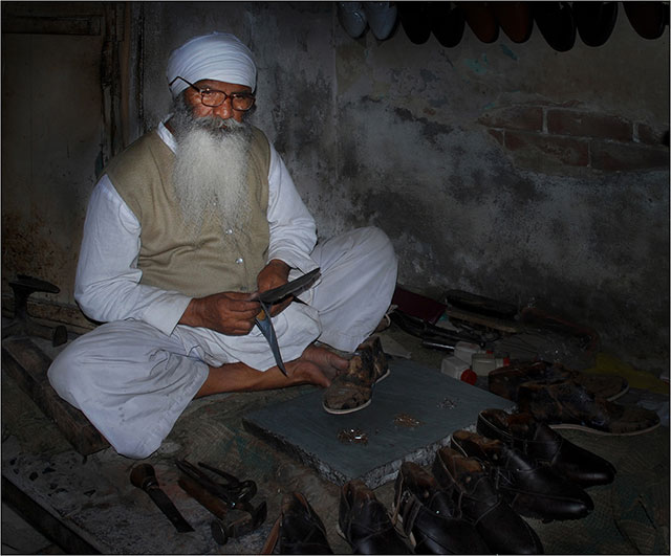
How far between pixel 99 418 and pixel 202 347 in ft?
1.75

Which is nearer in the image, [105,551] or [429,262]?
[105,551]

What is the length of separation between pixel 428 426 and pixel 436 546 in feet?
2.37

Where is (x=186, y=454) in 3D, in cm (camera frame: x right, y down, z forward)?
(-58, 69, 310)

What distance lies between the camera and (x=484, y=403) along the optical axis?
324 cm

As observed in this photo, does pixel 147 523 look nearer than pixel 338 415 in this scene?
Yes

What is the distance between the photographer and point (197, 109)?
3.04m

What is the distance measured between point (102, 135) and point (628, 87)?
253cm

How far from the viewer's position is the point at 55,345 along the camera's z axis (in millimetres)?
3957

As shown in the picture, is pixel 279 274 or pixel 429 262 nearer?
pixel 279 274

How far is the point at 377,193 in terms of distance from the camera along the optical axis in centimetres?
480

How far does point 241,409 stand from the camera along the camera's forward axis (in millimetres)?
3352

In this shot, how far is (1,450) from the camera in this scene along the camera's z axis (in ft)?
10.3

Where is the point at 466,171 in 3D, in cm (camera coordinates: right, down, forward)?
(71, -58, 431)

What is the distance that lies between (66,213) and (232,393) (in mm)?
1450

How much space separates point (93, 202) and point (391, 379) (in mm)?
1458

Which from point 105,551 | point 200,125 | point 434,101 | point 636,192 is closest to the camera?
point 105,551

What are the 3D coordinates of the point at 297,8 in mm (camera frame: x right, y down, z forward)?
(-221, -1554, 4566)

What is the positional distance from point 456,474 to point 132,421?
48.1 inches

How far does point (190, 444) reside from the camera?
10.3ft

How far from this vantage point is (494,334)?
4.02 metres

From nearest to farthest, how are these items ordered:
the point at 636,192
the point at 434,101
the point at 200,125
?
the point at 200,125
the point at 636,192
the point at 434,101

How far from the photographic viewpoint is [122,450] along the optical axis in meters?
2.96
